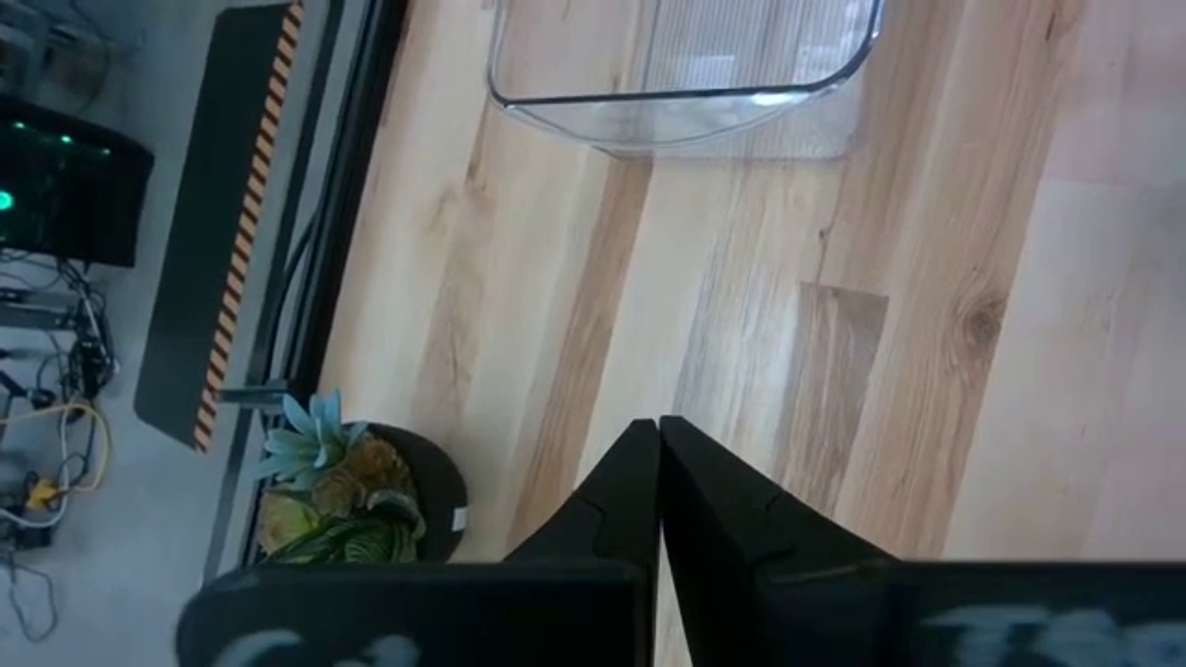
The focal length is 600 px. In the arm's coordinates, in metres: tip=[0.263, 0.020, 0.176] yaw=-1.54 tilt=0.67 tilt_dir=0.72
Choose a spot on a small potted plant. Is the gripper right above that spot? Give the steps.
Small potted plant: pixel (343, 491)
Going straight down, the gripper lands at: (808, 436)
Offset right in the image ≈ -0.196 m
Offset up in the image ≈ -0.026 m
Image right, in the arm's axes = (cos(yaw), sin(yaw)) = (cos(-1.54), sin(-1.54)) = (0.031, -1.000)
Image up, in the arm's axes = (-sin(yaw), cos(yaw)) = (1.000, 0.031)
Move = offset right × image right + offset up × image up = -0.196 × (0.031, -1.000) + (-0.026) × (1.000, 0.031) = (-0.032, 0.195) m
New position = tip + move = (0.263, 0.020) + (-0.032, 0.195) = (0.231, 0.215) m
Distance to move = √((-0.032)² + 0.195²) = 0.198 m
Lined up (within 0.02 m)? 0.198 ≥ 0.02, so no
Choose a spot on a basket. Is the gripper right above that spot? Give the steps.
Basket: pixel (686, 75)
Going straight down, the gripper lands at: (808, 436)
Offset right in the image ≈ -0.052 m
Offset up in the image ≈ 0.193 m
Image right, in the arm's axes = (cos(yaw), sin(yaw)) = (cos(-1.54), sin(-1.54)) = (0.031, -1.000)
Image up, in the arm's axes = (-sin(yaw), cos(yaw)) = (1.000, 0.031)
Move = offset right × image right + offset up × image up = -0.052 × (0.031, -1.000) + 0.193 × (1.000, 0.031) = (0.191, 0.058) m
New position = tip + move = (0.263, 0.020) + (0.191, 0.058) = (0.454, 0.078) m
Distance to move = √(0.191² + 0.058²) = 0.200 m
Lined up (within 0.02 m)? 0.200 ≥ 0.02, so no
